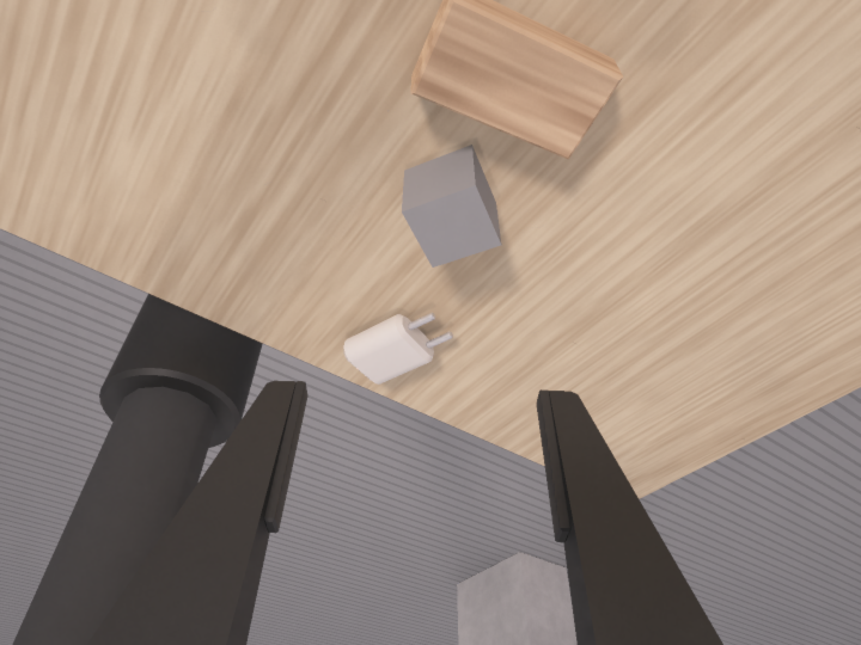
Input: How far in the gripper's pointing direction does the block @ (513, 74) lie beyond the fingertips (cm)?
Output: Roughly 14.7 cm
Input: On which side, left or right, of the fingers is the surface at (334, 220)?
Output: Left
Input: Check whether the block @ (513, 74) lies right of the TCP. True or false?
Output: True
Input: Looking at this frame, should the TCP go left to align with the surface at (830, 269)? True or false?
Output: False
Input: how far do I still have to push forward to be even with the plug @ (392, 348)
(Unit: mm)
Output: Roughly 153 mm
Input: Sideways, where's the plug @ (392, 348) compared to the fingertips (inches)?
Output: Left by 0.9 in
